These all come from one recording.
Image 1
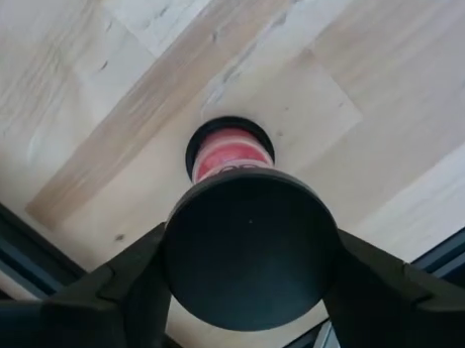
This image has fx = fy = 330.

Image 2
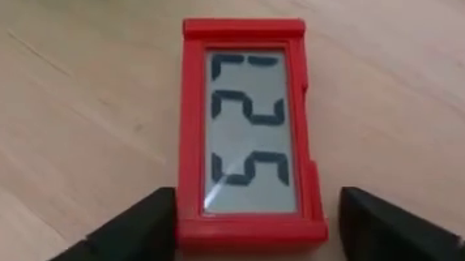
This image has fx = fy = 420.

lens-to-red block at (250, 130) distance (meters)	0.113
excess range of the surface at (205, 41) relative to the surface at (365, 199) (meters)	0.024
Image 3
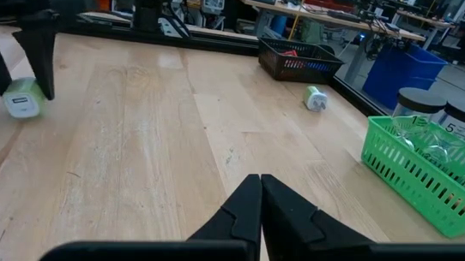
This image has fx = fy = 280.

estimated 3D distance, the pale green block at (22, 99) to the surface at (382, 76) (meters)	3.268
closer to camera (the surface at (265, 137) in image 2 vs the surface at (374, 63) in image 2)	surface at (265, 137) in image 2
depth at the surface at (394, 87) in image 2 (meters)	0.134
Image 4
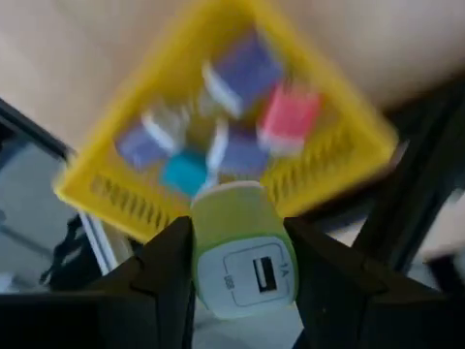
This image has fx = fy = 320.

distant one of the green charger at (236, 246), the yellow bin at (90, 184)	yellow bin
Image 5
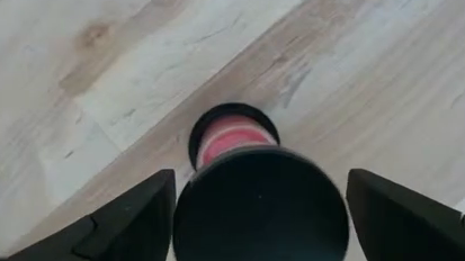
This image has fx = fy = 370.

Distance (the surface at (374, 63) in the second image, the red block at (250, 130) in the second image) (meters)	0.053
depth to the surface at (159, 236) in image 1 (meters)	0.090
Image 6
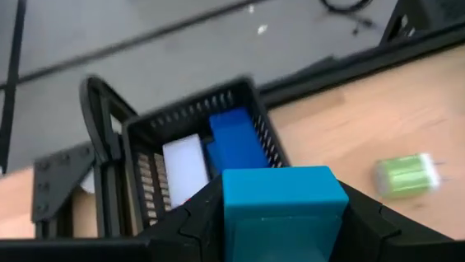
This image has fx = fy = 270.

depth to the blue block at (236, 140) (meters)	0.212
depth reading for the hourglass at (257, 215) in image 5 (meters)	0.099
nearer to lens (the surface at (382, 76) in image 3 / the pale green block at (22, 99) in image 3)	pale green block at (22, 99) in image 3
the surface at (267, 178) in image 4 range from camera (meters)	0.208
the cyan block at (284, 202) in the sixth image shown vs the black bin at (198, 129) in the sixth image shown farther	black bin
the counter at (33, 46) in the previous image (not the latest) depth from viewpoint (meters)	0.175
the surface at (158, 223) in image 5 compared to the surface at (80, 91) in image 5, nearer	surface at (158, 223) in image 5
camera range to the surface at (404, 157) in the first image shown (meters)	0.178
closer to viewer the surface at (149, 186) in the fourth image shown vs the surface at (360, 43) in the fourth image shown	surface at (360, 43) in the fourth image shown
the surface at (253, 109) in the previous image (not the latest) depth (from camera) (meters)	0.187
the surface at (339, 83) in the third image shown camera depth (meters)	0.558
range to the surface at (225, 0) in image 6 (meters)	1.529
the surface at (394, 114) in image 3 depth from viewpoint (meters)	0.318
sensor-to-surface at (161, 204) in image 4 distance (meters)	0.219
